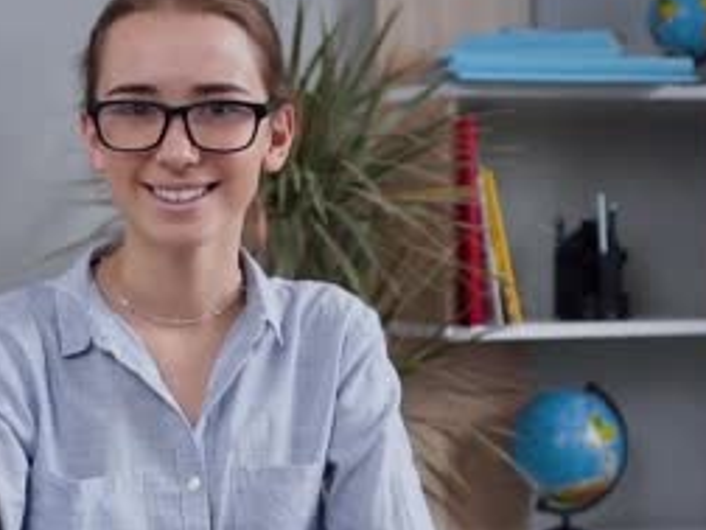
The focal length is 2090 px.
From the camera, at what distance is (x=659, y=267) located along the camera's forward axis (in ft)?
12.9

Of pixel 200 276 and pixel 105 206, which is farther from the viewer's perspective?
pixel 105 206

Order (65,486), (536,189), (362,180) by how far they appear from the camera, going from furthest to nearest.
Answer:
(536,189) → (362,180) → (65,486)

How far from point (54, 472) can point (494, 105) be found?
6.12 ft

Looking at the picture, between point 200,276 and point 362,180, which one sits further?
point 362,180

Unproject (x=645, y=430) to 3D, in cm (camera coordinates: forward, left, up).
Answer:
(393, -54, -31)

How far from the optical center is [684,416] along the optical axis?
3.96m

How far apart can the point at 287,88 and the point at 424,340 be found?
1291 millimetres

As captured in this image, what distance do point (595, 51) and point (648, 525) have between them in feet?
3.06

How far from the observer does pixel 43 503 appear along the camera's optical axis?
6.37 feet

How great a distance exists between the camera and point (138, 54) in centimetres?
199

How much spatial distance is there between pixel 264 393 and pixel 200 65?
1.06 feet

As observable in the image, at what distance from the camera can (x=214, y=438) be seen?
6.55 feet

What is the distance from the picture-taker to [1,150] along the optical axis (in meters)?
3.44

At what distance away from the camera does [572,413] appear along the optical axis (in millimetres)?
3534

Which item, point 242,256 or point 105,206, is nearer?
point 242,256

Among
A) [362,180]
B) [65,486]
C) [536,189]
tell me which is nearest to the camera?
[65,486]

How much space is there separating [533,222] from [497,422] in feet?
1.23

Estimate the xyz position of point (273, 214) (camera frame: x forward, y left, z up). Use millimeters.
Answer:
(3218, 123, 78)

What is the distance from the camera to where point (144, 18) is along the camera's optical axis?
6.62ft

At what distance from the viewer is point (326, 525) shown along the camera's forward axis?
204 cm

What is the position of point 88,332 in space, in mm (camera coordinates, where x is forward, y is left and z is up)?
(1992, 253, -64)

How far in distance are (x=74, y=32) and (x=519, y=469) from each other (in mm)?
1054
